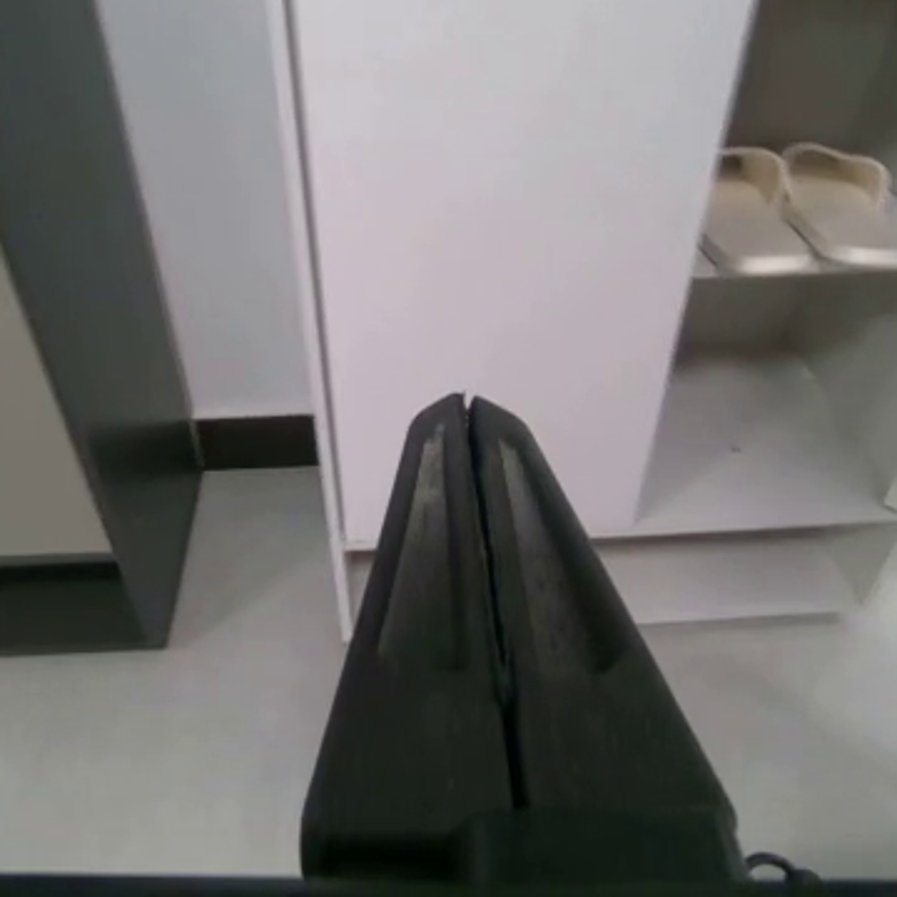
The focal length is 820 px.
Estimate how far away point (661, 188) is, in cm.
53.9
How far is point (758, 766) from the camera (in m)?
0.751
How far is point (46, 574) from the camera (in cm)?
87.1
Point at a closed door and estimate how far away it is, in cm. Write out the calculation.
Location: (507, 225)
Edge pixels: (317, 275), (688, 275)
Apparent span = 688 - 317 = 371 px
Real span: about 26.3 cm
Depth = focal length * real span / apparent span = 820 * 26.3 / 371 = 58.1 cm
